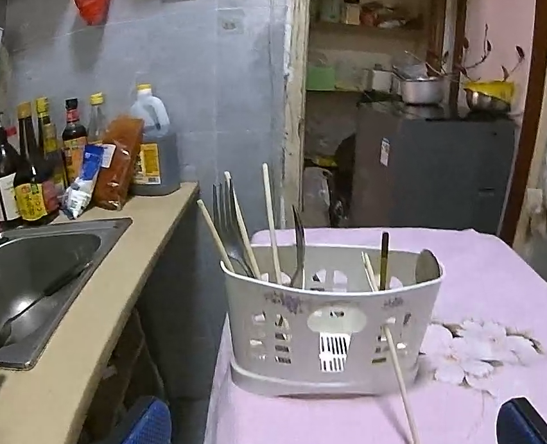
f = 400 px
* **closer to camera (point 197,311 vs the open doorway @ 418,53):** point 197,311
* **sensor-to-point 13,271 distance (centimetres):** 70.9
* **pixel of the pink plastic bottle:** no pink plastic bottle in view
* **white plastic utensil holder pixel:** 334,335
* **the fork @ 228,226 distance to camera (centimetres):** 33.3
* **lens-to-point 406,181 distance (centimetres):** 132.1
